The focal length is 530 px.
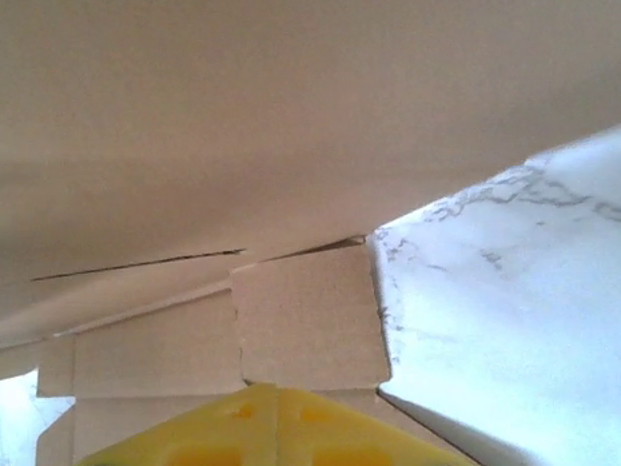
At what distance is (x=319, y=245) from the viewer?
0.17 meters

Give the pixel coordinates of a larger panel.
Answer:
(246,62)

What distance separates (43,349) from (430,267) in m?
0.36

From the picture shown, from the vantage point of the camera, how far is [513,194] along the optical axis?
14.7 centimetres

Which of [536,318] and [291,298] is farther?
[291,298]

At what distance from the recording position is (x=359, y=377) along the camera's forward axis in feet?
0.56

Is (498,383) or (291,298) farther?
(291,298)

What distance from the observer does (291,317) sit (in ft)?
0.57

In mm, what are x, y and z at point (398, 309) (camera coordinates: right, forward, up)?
(28, 170, -24)

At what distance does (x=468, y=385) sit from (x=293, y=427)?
90 millimetres

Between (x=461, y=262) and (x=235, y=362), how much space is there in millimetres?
114

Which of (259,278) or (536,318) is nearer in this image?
(536,318)

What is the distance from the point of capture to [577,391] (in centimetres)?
13.0

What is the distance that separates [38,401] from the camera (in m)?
0.42

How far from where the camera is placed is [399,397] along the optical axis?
16.6 centimetres

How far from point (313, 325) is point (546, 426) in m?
0.07

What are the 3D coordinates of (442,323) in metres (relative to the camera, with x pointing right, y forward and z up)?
(0.039, 0.158, -0.027)

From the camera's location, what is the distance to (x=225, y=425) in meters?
0.07
